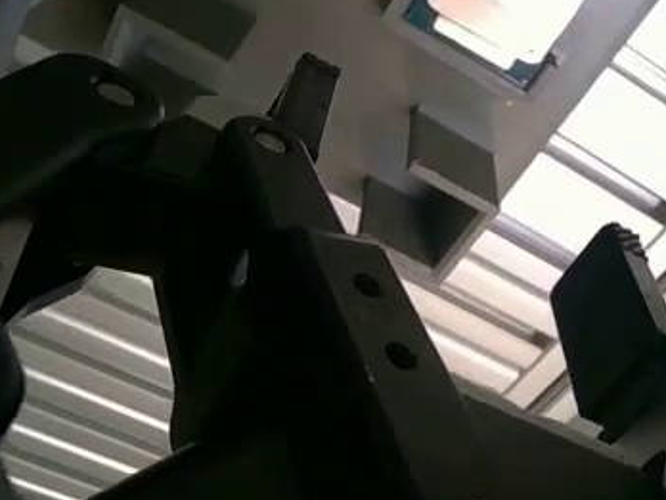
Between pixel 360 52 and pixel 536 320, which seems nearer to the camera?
pixel 360 52

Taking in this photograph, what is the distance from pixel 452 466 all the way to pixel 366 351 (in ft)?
0.047

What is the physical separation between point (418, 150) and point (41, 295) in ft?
0.514

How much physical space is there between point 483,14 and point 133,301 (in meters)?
0.194

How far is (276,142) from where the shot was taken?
11.2cm

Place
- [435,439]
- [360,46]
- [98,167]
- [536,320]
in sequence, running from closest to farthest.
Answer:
[435,439]
[98,167]
[360,46]
[536,320]

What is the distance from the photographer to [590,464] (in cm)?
8.7

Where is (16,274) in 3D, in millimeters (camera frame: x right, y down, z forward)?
(-37, 3, 96)

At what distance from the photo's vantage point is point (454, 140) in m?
0.256

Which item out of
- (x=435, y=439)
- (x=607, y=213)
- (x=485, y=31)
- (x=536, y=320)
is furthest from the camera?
(x=536, y=320)

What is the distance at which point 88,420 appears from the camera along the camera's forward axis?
382 millimetres

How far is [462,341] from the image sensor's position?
1.081 ft

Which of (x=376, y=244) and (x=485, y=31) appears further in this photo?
(x=485, y=31)

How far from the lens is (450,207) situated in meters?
0.261

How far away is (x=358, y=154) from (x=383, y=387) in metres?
0.206

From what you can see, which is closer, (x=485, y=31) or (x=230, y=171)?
(x=230, y=171)

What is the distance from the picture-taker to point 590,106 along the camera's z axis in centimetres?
25.8

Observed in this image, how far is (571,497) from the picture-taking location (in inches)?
3.18

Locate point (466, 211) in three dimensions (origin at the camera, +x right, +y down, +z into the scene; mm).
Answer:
(44, -13, 247)

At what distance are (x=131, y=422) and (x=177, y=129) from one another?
0.296 metres

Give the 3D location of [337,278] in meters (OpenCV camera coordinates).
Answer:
(0.001, 0.003, 0.085)

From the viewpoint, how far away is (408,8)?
0.227 m

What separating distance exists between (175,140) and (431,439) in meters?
0.058
